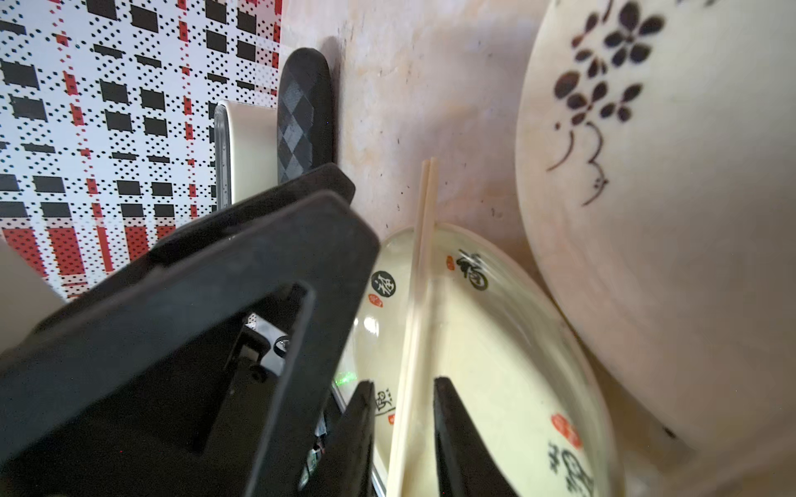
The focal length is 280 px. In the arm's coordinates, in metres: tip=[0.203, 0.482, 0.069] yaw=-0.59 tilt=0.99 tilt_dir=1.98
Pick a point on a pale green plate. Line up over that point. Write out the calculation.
Pale green plate: at (495, 344)
Going straight down, the gripper lands at: (484, 368)
Error right in the image ≈ 0.006 m
Error up in the image ≈ 0.011 m
Image right, in the arm's axes = (cos(yaw), sin(yaw)) = (cos(-0.59), sin(-0.59)) = (0.831, -0.556)
Image up, in the arm's axes = (-sin(yaw), cos(yaw)) = (0.556, 0.831)
Move = error right × image right + error up × image up = 0.006 × (0.831, -0.556) + 0.011 × (0.556, 0.831) = (0.011, 0.006) m
Goal = tip + move = (0.203, 0.482) + (0.011, 0.006) = (0.214, 0.488) m
Length of the move = √(0.011² + 0.006²) = 0.013 m
Lined up before the move (within 0.02 m)? 0.013 < 0.02, so yes
